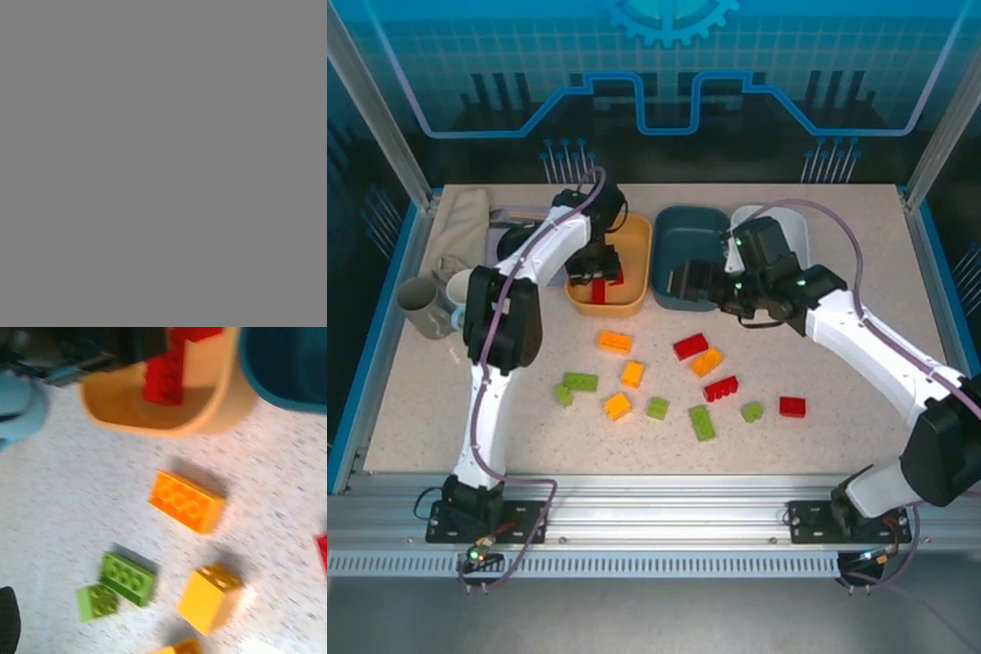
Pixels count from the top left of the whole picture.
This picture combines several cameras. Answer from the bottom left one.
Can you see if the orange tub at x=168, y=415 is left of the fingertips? yes
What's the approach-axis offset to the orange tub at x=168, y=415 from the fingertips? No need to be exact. about 28 cm
